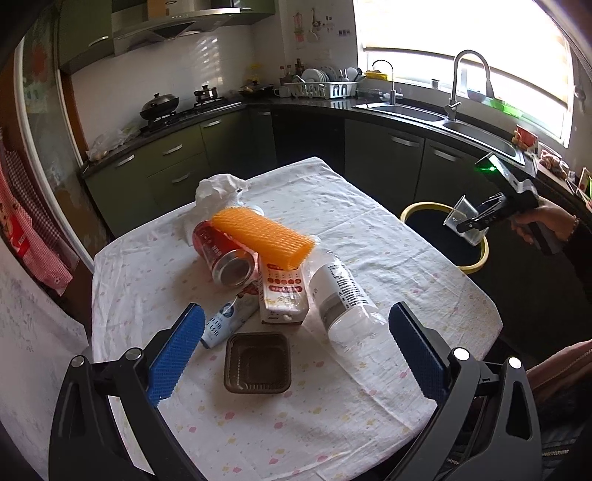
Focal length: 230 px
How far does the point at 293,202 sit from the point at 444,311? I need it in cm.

My estimate is 34.5 centimeters.

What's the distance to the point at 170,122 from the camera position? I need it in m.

Roughly 1.264 meters from the viewpoint.

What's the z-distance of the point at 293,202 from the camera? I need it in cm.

Depth: 46.4 centimeters.

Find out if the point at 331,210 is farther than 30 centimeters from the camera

Yep

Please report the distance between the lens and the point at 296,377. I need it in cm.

Roughly 21.7 centimeters from the viewpoint.

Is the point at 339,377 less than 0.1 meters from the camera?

Nope

